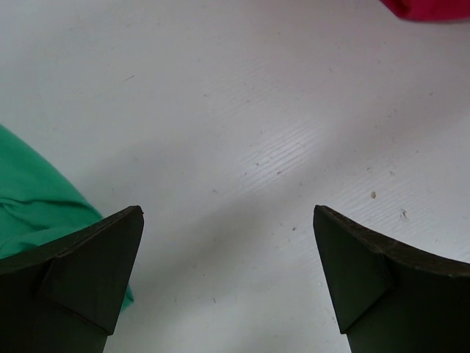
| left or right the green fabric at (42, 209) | left |
